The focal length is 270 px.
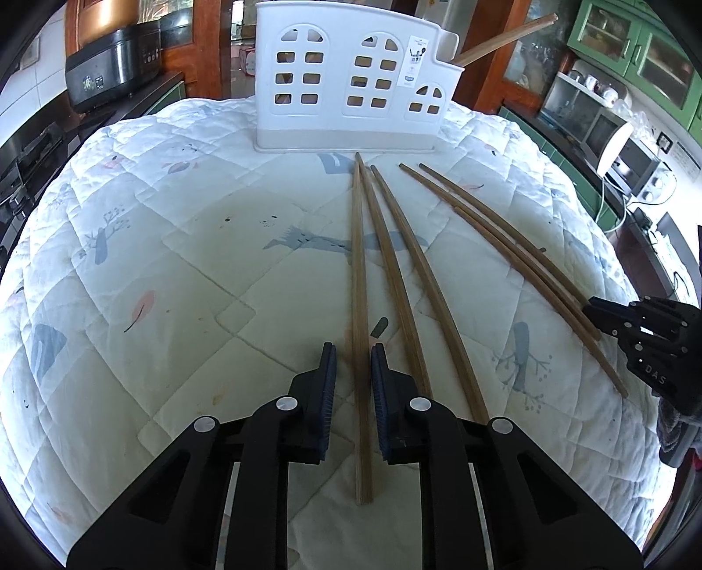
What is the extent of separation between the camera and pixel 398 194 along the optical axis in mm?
208

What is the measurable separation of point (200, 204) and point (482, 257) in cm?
21.1

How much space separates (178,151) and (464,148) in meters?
0.332

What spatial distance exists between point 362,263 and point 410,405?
0.324 feet

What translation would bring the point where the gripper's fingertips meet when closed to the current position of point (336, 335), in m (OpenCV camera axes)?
(-0.008, -0.009, 0.003)

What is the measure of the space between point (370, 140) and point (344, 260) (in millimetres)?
144

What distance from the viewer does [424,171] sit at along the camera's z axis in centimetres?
23.8

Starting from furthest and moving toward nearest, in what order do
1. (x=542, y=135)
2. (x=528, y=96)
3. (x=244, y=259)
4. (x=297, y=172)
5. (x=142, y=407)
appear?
(x=528, y=96)
(x=542, y=135)
(x=297, y=172)
(x=244, y=259)
(x=142, y=407)

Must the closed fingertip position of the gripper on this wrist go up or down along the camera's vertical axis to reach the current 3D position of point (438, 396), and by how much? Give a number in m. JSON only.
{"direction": "down", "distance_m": 0.021}

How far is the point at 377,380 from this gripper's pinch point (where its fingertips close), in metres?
0.037

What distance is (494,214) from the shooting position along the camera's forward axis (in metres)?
0.214

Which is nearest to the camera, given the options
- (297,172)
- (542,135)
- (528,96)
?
(297,172)

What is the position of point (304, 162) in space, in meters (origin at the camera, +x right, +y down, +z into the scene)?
(-0.042, -0.104, 0.214)

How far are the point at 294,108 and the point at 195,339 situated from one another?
192mm

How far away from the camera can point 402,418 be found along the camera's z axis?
0.074m

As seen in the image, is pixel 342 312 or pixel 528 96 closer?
pixel 342 312

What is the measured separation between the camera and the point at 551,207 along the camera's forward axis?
0.264m

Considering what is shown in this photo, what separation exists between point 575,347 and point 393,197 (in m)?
0.187

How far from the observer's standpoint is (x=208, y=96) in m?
0.694

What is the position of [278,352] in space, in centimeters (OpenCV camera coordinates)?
(-3.6, 3.3, 12.3)

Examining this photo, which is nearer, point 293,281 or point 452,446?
point 452,446

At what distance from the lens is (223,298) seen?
13.4 cm

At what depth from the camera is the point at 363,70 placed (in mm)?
171

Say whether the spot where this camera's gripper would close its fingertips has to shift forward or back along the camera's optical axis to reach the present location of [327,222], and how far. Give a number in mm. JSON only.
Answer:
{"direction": "forward", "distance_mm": 46}

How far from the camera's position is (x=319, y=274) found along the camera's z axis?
0.152m

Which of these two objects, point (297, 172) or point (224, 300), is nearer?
point (224, 300)

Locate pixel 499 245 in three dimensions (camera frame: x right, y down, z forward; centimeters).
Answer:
(11.6, -3.1, 19.3)
